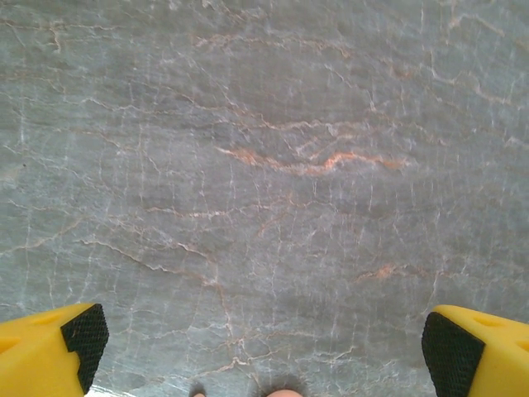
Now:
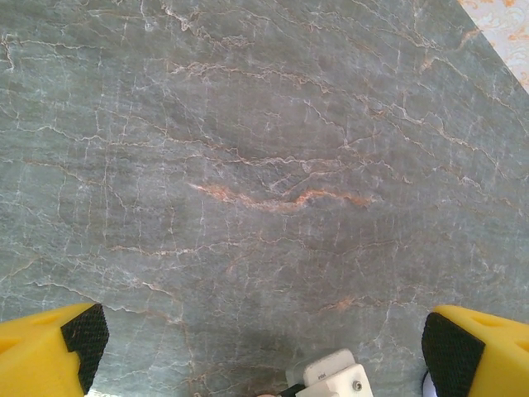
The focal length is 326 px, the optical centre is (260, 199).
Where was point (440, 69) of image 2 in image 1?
[471, 27]
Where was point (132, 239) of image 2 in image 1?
[166, 201]
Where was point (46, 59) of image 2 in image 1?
[86, 40]
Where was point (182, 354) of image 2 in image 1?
[219, 316]
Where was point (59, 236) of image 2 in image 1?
[102, 197]
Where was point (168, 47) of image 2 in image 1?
[191, 23]
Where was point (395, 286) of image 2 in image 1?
[441, 255]
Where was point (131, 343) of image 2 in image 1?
[169, 303]
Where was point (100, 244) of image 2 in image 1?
[137, 205]
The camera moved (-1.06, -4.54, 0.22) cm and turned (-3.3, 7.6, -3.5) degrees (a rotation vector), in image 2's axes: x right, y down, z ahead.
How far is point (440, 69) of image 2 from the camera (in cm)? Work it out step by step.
In image 1: (471, 27)
Lens distortion: small
Corrected for the turn = (471, 27) rotated by (3.3, -7.6, 3.5) degrees = (429, 28)
Disparity in y = 28 - 69 = -41 px
Pixels from centre = 28 - 199 = -171 px
Depth = (focal length · move down - pixels from centre · move ahead) / disparity = (326 · (-4.54) - (-171) · 0.22) / (-41) = (-1480.04 - (-37.62)) / (-41) = -1442.42 / (-41) = 35.2 cm
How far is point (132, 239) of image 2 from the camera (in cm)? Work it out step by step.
In image 1: (166, 201)
Lens distortion: small
Corrected for the turn = (166, 201) rotated by (3.3, -7.6, 3.5) degrees = (117, 174)
Disparity in y = 174 - 239 = -65 px
Pixels from centre = 174 - 199 = -25 px
Depth = (focal length · move down - pixels from centre · move ahead) / disparity = (326 · (-4.54) - (-25) · 0.22) / (-65) = (-1480.04 - (-5.5)) / (-65) = -1474.54 / (-65) = 22.7 cm
